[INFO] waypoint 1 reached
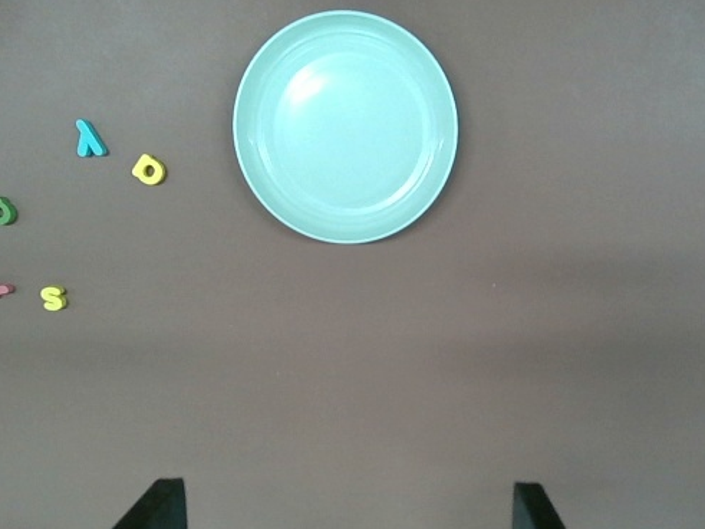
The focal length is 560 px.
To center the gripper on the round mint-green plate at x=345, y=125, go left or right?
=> left
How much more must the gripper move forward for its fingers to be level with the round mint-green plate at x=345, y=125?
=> 0.368 m
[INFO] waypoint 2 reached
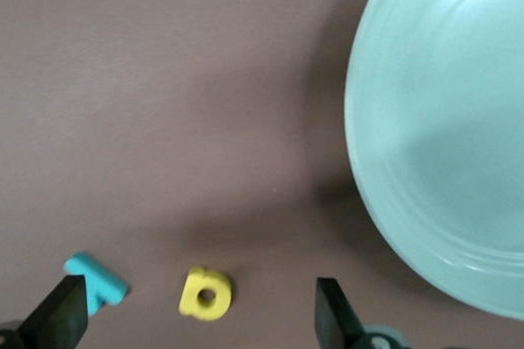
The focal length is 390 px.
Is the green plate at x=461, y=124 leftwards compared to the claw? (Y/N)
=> N
